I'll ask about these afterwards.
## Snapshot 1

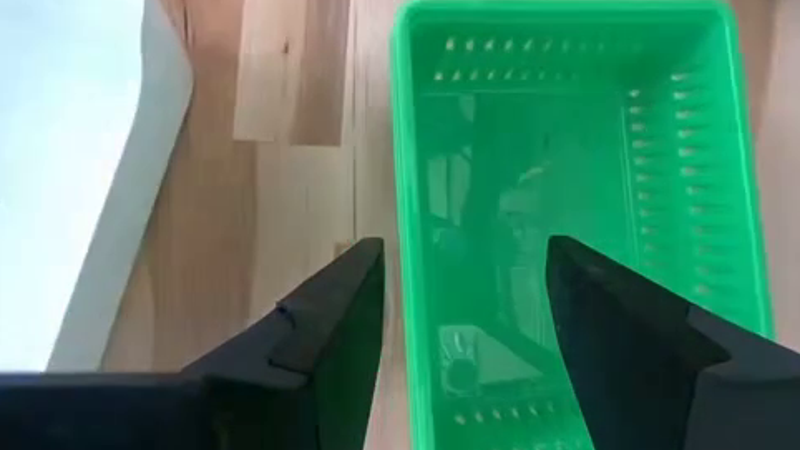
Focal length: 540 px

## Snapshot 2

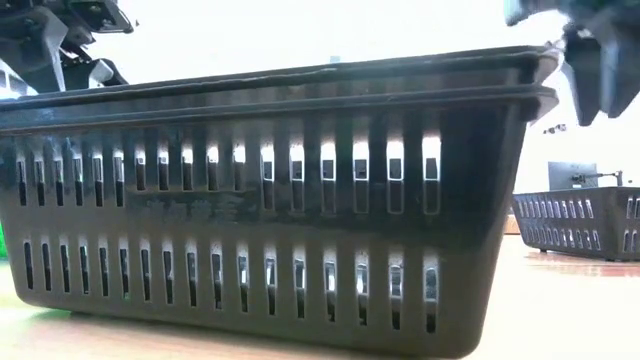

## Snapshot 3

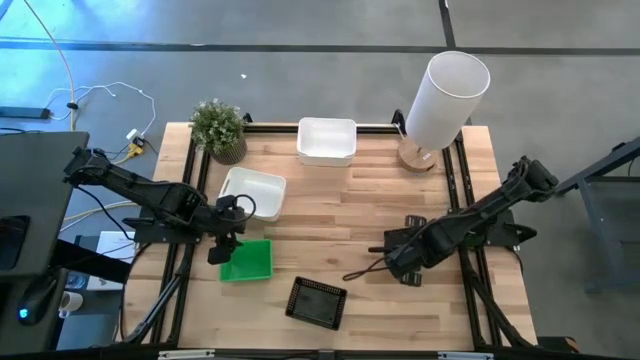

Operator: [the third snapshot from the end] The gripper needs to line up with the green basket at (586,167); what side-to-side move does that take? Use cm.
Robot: 6 centimetres to the right
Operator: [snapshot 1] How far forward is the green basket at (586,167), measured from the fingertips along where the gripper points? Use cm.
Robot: 13 centimetres
